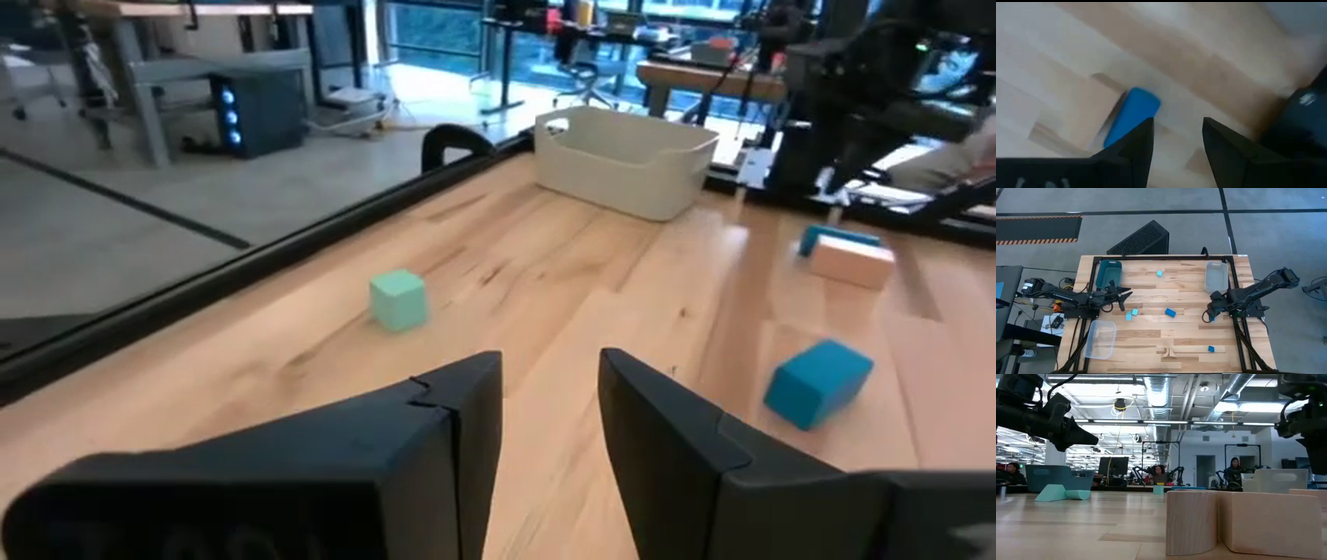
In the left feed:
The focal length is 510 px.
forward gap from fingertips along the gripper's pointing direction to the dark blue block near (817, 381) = 15.1 centimeters
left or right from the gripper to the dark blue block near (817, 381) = right
